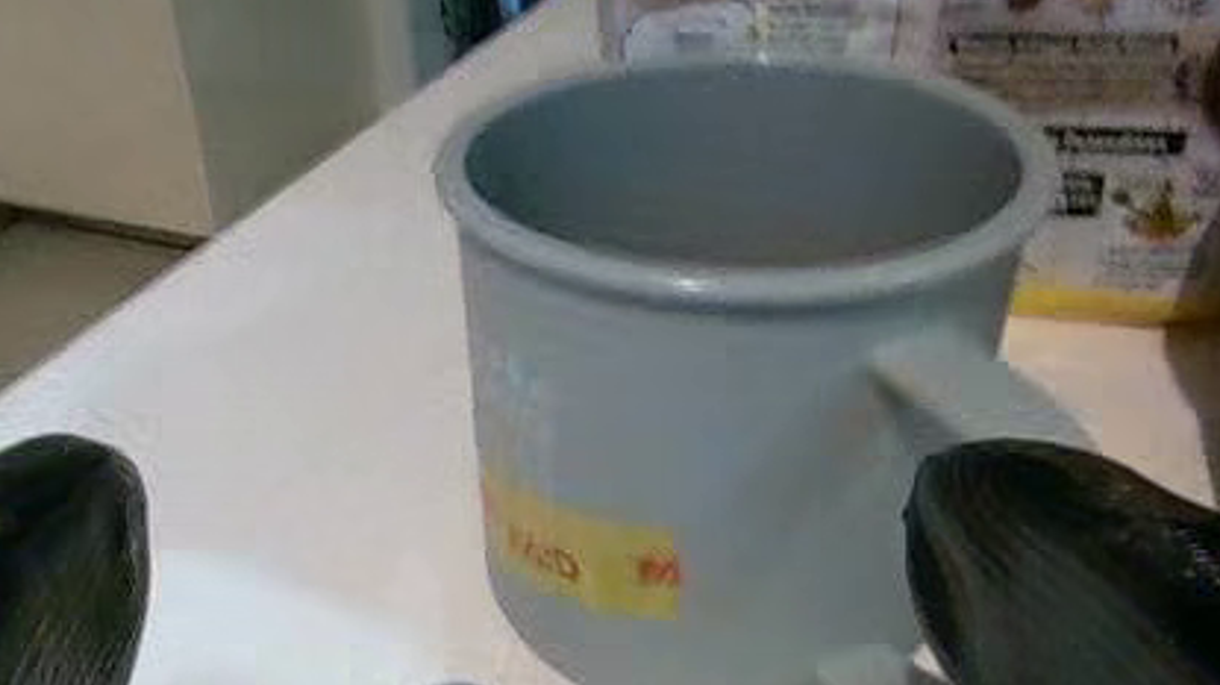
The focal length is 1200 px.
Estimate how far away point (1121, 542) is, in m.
0.076
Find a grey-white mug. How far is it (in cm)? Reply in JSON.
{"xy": [727, 527], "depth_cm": 15.4}
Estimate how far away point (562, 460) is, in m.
0.160
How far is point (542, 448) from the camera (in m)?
0.162
